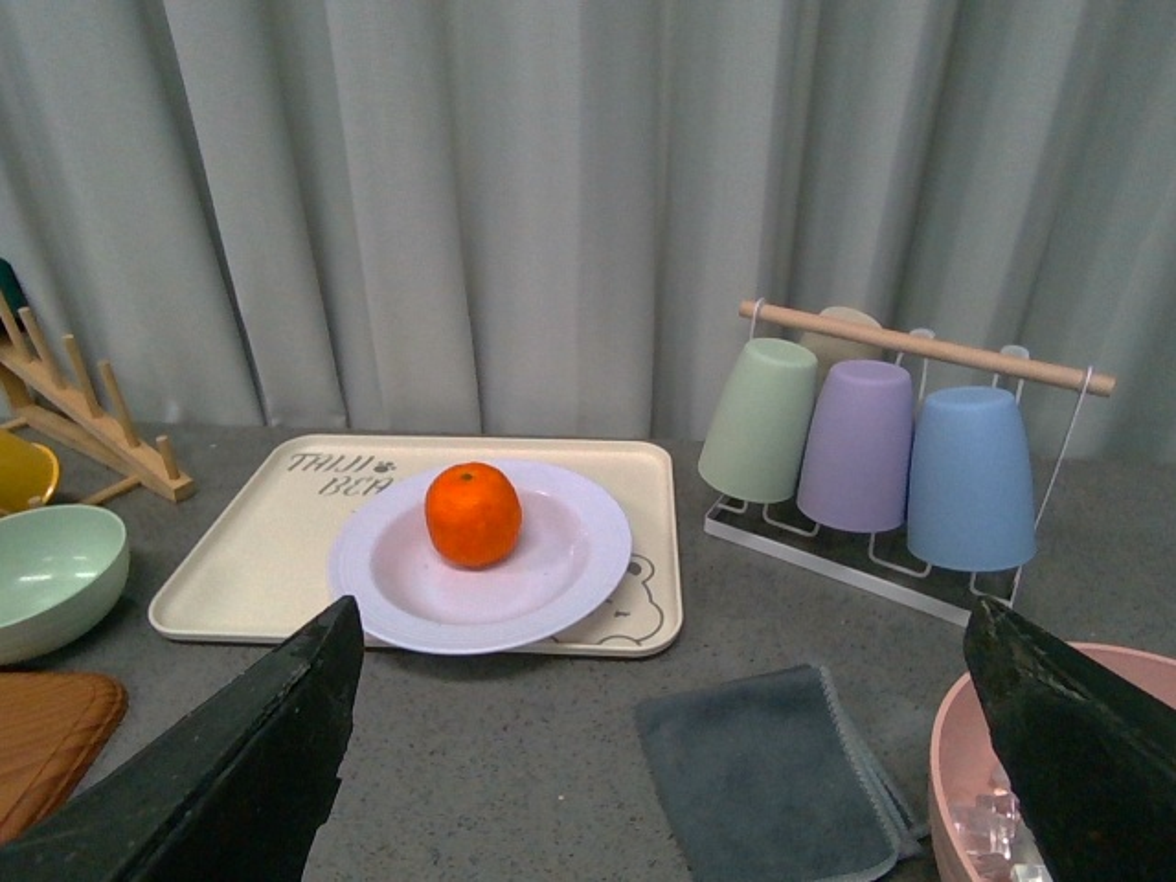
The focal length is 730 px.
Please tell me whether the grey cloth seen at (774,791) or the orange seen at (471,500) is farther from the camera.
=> The more distant is the orange.
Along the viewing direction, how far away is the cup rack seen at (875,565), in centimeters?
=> 55.0 centimeters, roughly.
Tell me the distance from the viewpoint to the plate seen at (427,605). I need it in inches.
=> 20.7 inches from the camera.
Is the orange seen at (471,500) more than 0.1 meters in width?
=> no
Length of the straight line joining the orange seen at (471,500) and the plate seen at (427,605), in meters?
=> roughly 0.082 meters
